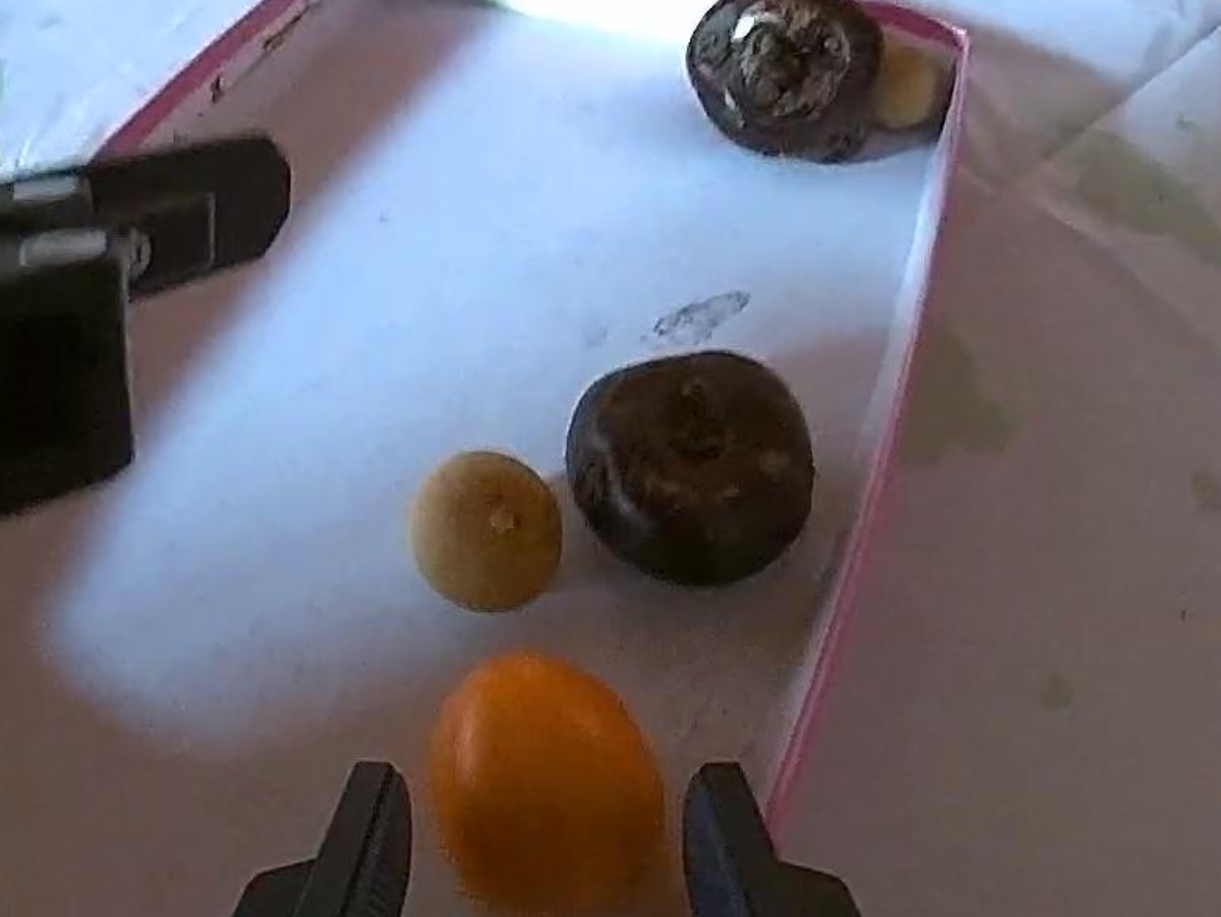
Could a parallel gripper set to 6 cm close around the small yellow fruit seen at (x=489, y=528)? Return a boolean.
True
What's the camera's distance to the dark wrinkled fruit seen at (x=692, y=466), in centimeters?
15.5 cm.
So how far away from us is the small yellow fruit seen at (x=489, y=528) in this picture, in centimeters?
15.4 cm.
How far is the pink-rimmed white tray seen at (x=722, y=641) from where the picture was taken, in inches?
6.6 in.
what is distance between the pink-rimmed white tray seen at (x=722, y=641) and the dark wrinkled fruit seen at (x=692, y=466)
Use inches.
1.3 in.
